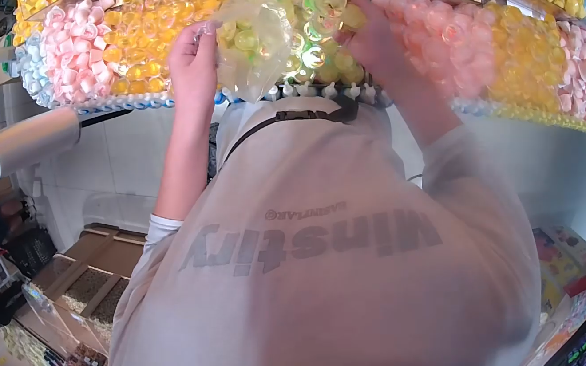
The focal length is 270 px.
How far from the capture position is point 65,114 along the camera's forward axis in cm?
49.3

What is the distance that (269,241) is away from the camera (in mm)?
240

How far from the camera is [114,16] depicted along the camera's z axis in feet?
1.521

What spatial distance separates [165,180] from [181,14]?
37.0cm

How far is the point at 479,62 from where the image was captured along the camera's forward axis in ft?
1.464

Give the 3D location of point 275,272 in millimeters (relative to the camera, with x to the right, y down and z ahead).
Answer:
(-14, 74, 217)

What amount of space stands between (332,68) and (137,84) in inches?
17.63

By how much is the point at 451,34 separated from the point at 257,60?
0.397 meters

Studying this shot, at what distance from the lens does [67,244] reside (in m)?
1.760

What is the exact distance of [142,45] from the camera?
48.4 cm

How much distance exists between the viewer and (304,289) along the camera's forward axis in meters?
0.203

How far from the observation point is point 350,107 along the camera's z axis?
449 mm

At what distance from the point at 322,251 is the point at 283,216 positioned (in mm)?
55

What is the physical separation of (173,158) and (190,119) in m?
0.061

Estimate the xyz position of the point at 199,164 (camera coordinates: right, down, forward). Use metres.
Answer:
(-0.129, -0.025, 0.360)

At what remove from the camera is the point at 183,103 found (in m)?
0.311

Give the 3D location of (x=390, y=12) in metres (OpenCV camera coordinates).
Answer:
(0.224, -0.372, 0.491)
